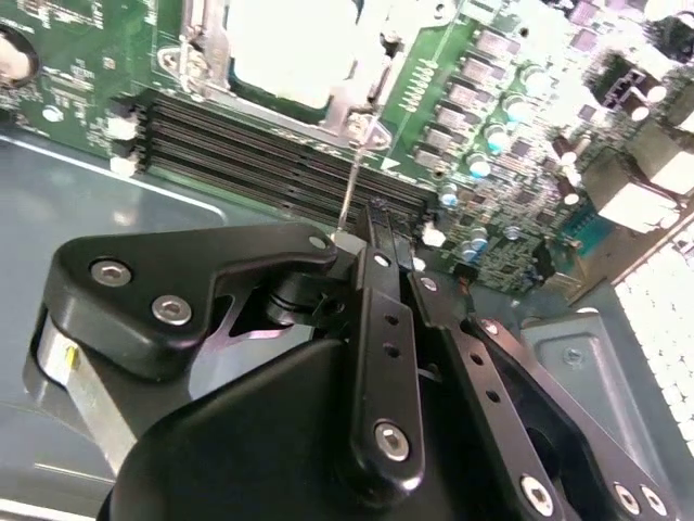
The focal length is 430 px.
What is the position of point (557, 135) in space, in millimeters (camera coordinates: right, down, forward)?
(90, -52, 181)

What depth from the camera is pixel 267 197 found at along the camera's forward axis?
21.9 cm

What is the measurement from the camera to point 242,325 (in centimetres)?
10.3

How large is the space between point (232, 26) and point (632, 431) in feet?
0.674

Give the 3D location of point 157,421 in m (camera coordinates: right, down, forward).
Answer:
(-0.026, 0.023, 0.060)

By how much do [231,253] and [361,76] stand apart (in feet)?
0.354

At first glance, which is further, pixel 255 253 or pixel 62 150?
pixel 62 150

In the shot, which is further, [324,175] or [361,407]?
[324,175]

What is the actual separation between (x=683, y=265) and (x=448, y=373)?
5.10 inches

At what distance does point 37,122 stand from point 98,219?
0.062 meters

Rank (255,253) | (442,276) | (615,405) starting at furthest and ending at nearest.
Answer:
(442,276), (615,405), (255,253)

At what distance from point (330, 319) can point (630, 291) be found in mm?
144

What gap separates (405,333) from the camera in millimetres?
89

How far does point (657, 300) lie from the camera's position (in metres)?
0.166

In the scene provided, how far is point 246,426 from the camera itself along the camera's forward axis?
63 millimetres

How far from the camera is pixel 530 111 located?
0.576 feet

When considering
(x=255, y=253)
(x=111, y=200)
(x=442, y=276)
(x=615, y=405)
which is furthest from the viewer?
(x=442, y=276)

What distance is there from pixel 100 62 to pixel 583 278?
23.8cm

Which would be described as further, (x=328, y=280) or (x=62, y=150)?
(x=62, y=150)

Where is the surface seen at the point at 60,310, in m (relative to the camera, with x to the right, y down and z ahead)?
(-0.045, 0.008, 0.068)

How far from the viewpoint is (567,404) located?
9.7 centimetres

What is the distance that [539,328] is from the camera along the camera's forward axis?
0.638 ft

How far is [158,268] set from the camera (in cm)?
7.7
